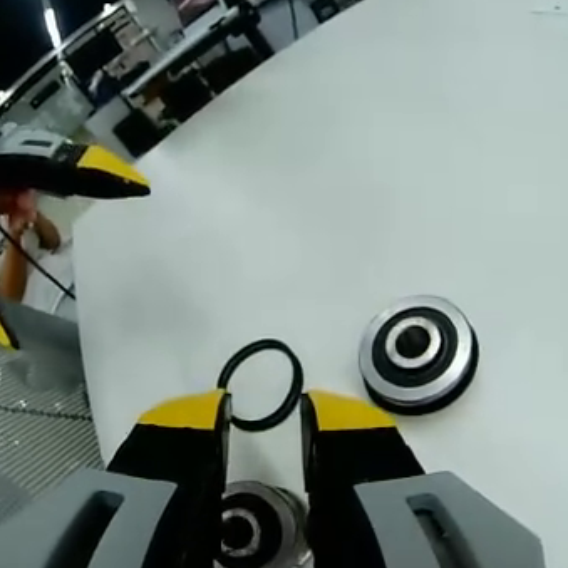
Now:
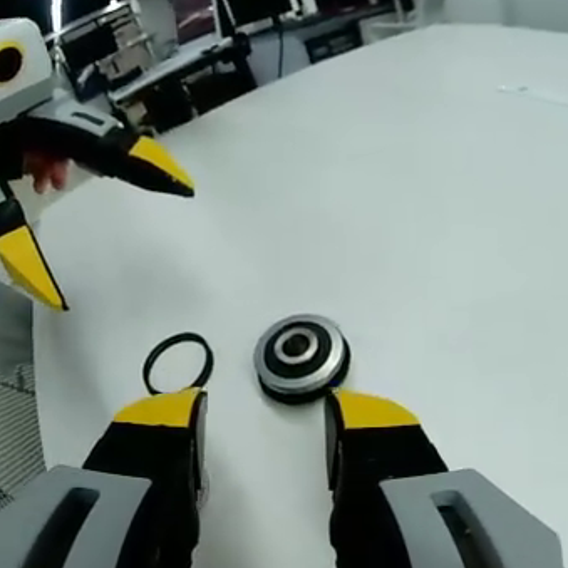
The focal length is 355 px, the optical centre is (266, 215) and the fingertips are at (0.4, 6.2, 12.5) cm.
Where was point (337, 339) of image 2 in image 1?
[463, 328]
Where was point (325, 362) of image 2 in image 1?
[453, 361]
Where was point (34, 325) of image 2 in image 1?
[82, 351]
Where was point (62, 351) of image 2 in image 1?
[118, 374]
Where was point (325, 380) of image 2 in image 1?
[455, 382]
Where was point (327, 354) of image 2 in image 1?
[454, 349]
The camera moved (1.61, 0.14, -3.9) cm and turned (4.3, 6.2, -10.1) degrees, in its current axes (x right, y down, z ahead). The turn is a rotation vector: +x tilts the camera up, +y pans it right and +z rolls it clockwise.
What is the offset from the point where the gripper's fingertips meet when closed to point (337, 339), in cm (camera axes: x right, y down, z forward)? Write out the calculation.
Same point in image 1: (463, 328)
Lens distortion: too large to triangulate
Depth ≈ 14.9 cm
Right of the camera ≈ 3.2 cm
Down from the camera ≈ 5.5 cm
From the fingertips = (right, down, depth) − fingertips = (3.2, 5.5, 14.9) − (0.4, 6.2, 12.5) = (2.8, -0.7, 2.4) cm
If I closed now, would that point be between the fingertips? no
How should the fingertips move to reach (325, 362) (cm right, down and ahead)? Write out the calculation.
Same point in image 1: (453, 361)
Lens distortion: too large to triangulate
Depth ≈ 14.1 cm
Right of the camera ≈ 2.5 cm
Down from the camera ≈ 6.3 cm
From the fingertips = (right, down, depth) − fingertips = (2.5, 6.3, 14.1) − (0.4, 6.2, 12.5) = (2.1, 0.1, 1.6) cm
If I closed now, would that point be between the fingertips? no
